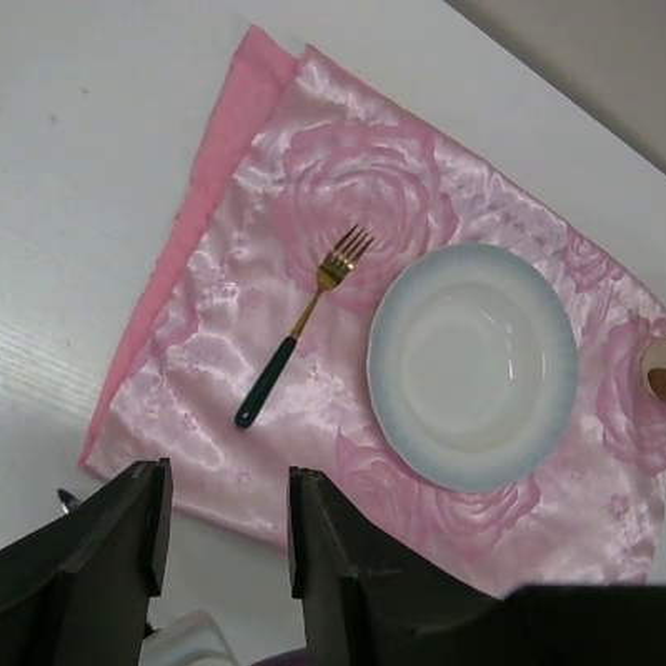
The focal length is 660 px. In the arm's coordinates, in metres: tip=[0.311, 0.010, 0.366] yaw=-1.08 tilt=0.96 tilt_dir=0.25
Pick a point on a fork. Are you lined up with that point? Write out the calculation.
Fork: pixel (353, 245)
Where the gripper would land if it went straight down: (87, 444)
Offset right in the image ≈ 0.212 m
Offset up in the image ≈ 0.166 m
Image right, in the arm's axes = (cos(yaw), sin(yaw)) = (cos(-1.08), sin(-1.08)) = (0.471, -0.882)
Image up, in the arm's axes = (-sin(yaw), cos(yaw)) = (0.882, 0.471)
Move = offset right * image right + offset up * image up = 0.212 * (0.471, -0.882) + 0.166 * (0.882, 0.471) = (0.246, -0.109) m
Target = tip + move = (0.311, 0.010) + (0.246, -0.109) = (0.557, -0.099) m
Length of the move = sqrt(0.246^2 + (-0.109)^2) = 0.269 m
Lined up (within 0.02 m)? 0.269 >= 0.02, so no
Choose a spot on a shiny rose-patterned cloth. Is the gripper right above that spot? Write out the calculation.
Shiny rose-patterned cloth: pixel (308, 154)
Where the gripper would land if it went straight down: (87, 444)
Offset right in the image ≈ 0.168 m
Offset up in the image ≈ 0.234 m
Image right, in the arm's axes = (cos(yaw), sin(yaw)) = (cos(-1.08), sin(-1.08)) = (0.471, -0.882)
Image up, in the arm's axes = (-sin(yaw), cos(yaw)) = (0.882, 0.471)
Move = offset right * image right + offset up * image up = 0.168 * (0.471, -0.882) + 0.234 * (0.882, 0.471) = (0.286, -0.038) m
Target = tip + move = (0.311, 0.010) + (0.286, -0.038) = (0.597, -0.028) m
Length of the move = sqrt(0.286^2 + (-0.038)^2) = 0.289 m
Lined up (within 0.02 m)? 0.289 >= 0.02, so no
